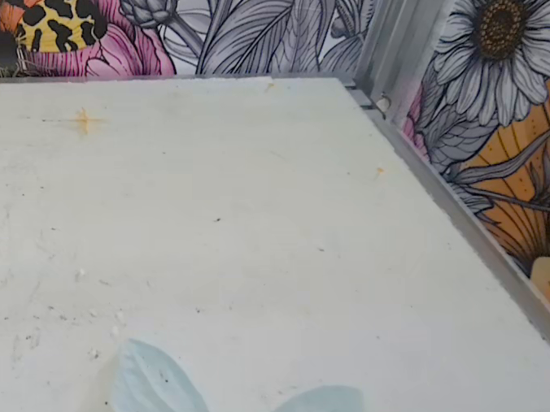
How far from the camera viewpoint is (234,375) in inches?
9.15

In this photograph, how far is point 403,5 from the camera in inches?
18.93

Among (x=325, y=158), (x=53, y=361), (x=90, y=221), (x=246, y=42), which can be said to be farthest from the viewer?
(x=246, y=42)

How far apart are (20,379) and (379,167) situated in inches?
10.00

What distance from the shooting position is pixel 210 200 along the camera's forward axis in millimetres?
316

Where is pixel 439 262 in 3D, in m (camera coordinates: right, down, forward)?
(0.081, 0.030, 0.321)

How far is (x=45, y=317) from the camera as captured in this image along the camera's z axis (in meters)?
0.227

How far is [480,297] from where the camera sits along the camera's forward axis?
0.308 meters

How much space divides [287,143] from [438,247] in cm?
10.9

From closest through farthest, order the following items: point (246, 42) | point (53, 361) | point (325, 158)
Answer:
point (53, 361), point (325, 158), point (246, 42)

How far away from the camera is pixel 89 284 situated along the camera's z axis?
248 mm

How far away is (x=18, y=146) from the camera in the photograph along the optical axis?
31.1 centimetres

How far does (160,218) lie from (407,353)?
0.443 ft

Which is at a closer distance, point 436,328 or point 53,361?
point 53,361

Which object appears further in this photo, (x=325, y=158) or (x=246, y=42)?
(x=246, y=42)

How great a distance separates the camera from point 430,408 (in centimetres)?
24.8

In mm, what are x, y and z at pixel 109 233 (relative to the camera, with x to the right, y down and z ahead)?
(-87, 14, 276)

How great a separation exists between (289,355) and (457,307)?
0.313ft

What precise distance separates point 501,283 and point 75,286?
0.715ft

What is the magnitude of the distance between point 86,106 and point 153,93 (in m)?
0.052

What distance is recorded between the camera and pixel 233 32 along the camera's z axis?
0.461 m

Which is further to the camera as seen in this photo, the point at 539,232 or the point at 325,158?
the point at 539,232

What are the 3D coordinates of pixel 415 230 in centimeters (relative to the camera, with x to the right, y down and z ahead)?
(7.2, 1.5, 33.7)
